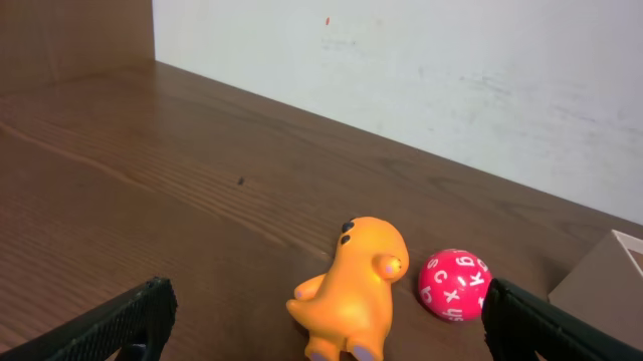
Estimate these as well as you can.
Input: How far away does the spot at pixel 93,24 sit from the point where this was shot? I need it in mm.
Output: approx. 534 millimetres
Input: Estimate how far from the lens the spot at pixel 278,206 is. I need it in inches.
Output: approx. 15.2 inches
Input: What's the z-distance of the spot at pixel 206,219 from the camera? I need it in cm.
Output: approx. 34.4 centimetres
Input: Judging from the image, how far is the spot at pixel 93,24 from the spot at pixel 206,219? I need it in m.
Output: approx. 0.439 metres
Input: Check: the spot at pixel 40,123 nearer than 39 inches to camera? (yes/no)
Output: yes
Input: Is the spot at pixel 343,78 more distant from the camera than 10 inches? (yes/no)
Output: yes
